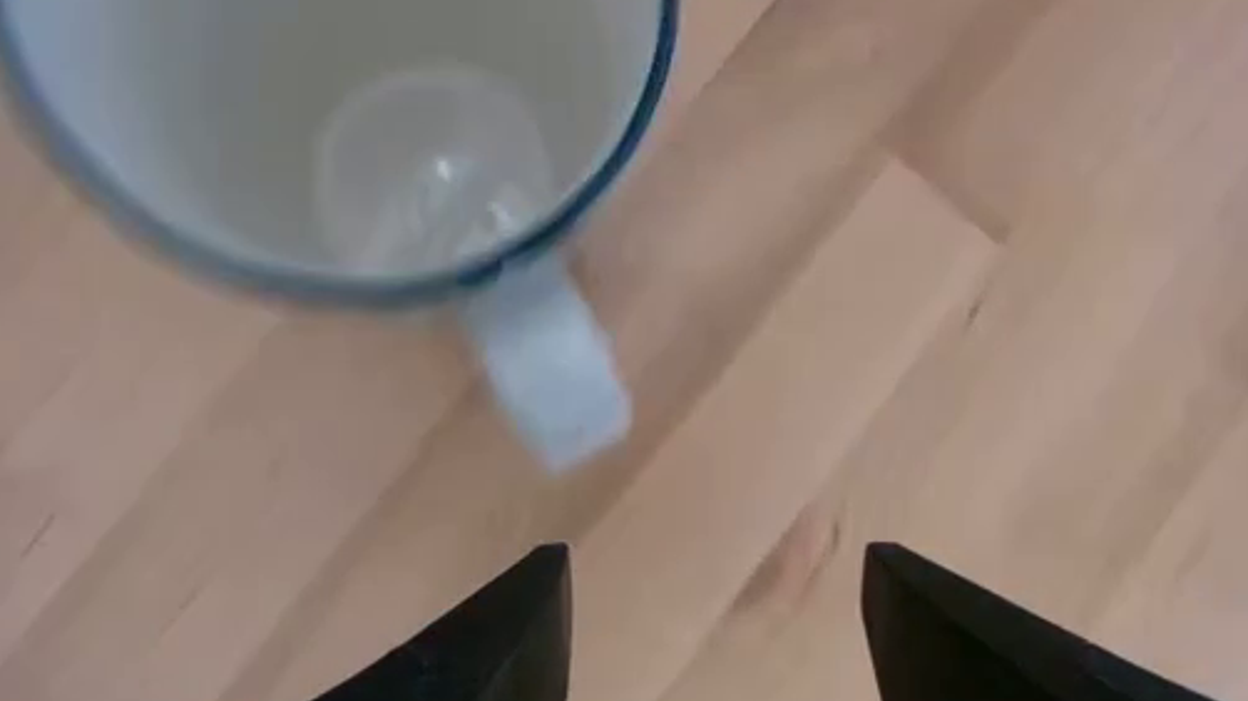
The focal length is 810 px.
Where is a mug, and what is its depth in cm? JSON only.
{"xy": [354, 140], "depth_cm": 20.2}
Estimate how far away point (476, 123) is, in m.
0.207
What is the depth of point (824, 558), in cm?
22.4
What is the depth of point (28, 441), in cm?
19.2
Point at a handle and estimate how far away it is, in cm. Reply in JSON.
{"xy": [538, 334], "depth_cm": 11.5}
